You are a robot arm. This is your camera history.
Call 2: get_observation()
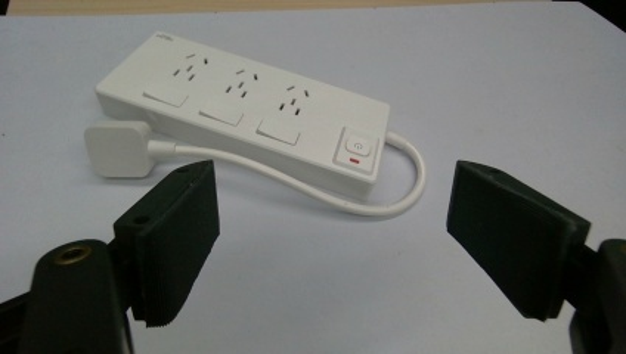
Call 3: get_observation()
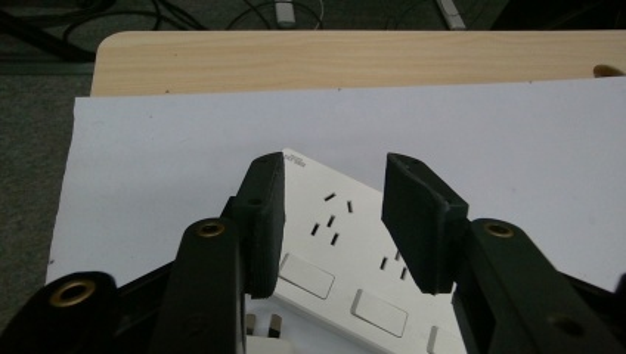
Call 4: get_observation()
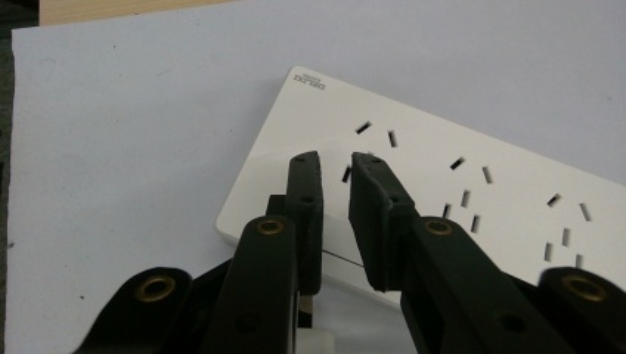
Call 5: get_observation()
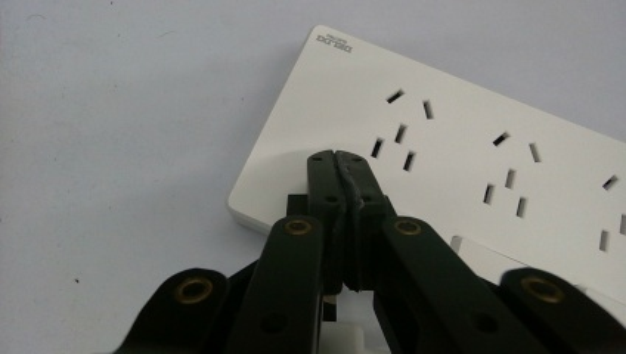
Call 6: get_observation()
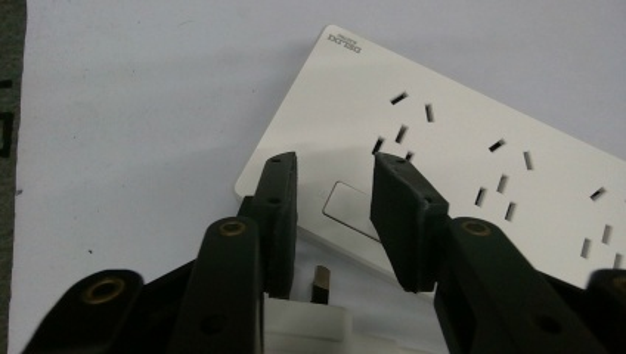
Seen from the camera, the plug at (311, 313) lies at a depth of 10.2 centimetres.
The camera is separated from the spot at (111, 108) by 14.5 centimetres.
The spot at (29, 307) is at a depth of 12.3 centimetres.
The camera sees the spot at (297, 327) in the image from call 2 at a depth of 18.2 centimetres.
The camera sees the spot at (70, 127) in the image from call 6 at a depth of 14.2 centimetres.
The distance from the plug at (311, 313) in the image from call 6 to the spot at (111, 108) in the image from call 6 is 12.6 centimetres.
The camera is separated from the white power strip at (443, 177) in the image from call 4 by 13.6 centimetres.
